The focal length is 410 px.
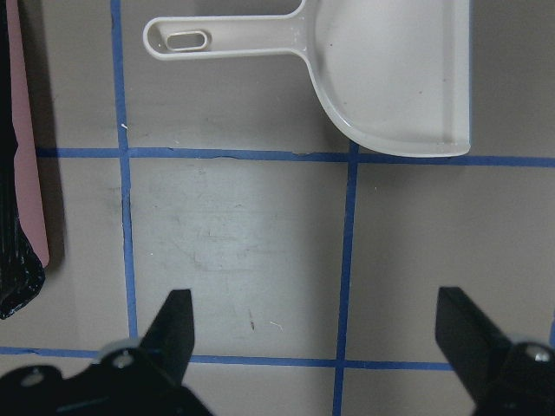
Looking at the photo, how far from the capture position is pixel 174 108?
415 millimetres

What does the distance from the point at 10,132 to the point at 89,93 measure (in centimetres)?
8.3

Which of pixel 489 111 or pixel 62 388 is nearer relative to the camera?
pixel 62 388

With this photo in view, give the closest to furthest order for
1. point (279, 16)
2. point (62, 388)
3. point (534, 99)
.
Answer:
point (62, 388), point (279, 16), point (534, 99)

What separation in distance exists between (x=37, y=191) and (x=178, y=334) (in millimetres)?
385

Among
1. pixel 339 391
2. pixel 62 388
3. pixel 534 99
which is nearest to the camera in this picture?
pixel 62 388

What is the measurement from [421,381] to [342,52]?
0.38m

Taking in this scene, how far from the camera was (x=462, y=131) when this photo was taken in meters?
0.41

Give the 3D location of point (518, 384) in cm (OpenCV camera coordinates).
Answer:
(5.3, 4.0, 9.2)

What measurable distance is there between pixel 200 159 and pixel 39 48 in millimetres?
193

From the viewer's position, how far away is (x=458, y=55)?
39.3cm

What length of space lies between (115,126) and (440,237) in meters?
0.36

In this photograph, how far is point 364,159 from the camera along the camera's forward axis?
0.42 m

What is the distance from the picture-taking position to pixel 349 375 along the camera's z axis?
0.47 m

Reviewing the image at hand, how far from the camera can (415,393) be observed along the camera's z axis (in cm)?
47.3

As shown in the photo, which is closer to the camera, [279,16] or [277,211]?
[279,16]

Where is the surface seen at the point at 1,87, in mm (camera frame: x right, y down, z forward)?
(-254, -106, 362)

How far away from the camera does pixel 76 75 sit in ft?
1.34

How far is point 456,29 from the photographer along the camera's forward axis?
0.39 metres

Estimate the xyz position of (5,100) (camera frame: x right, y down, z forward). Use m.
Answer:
(-0.254, -0.096, 0.368)

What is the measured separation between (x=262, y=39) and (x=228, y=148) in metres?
0.11

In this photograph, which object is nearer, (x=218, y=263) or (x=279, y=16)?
(x=279, y=16)

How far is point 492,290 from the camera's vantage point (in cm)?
44.6
